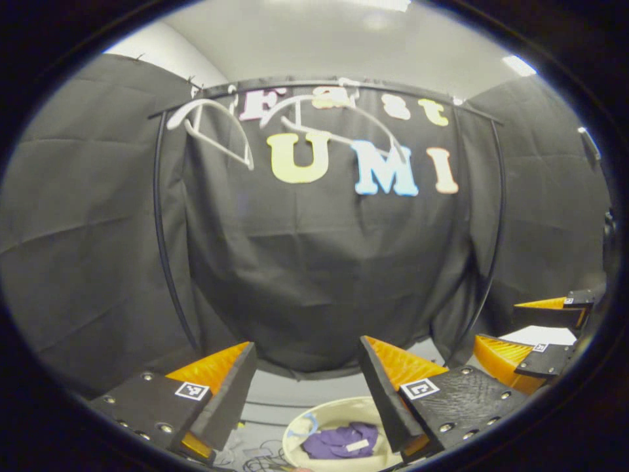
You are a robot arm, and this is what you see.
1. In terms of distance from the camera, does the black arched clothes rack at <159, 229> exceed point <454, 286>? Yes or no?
no
